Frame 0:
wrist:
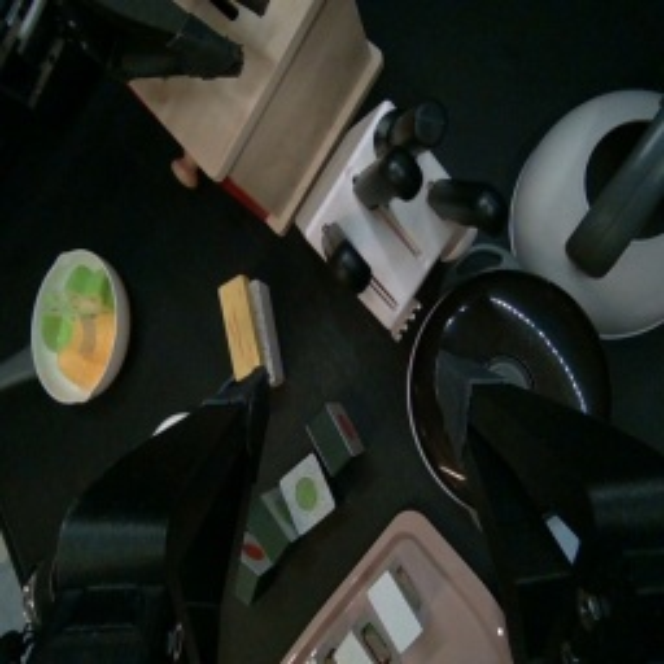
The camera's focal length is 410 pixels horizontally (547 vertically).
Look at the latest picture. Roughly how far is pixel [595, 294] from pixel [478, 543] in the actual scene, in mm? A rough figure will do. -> Roughly 149 mm in a straight line.
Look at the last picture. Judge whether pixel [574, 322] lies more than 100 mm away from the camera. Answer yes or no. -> yes
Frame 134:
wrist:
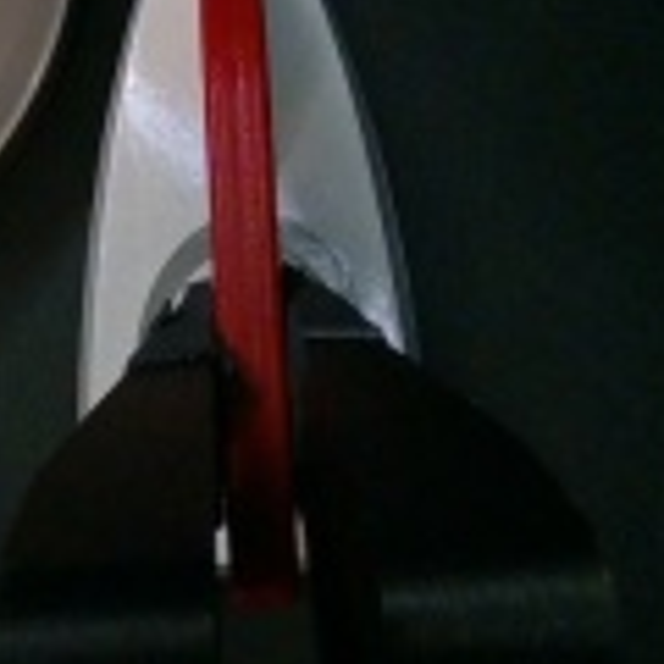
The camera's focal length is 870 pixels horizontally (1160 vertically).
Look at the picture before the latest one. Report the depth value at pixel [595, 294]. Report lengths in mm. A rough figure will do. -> Approximately 255 mm.
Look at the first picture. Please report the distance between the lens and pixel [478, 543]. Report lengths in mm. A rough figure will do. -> That's 288 mm.
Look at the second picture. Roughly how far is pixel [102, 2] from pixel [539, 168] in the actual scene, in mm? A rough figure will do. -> Somewhere around 103 mm.
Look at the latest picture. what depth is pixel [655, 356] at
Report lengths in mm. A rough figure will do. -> Roughly 199 mm.
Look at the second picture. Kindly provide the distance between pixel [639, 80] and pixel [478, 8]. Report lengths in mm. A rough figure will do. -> Close to 37 mm.
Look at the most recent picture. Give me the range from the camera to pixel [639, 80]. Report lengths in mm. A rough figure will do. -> I'd estimate 201 mm.
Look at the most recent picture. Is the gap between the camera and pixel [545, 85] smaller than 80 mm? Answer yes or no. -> no
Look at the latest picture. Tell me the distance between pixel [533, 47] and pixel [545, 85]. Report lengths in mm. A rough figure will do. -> I get 7 mm.
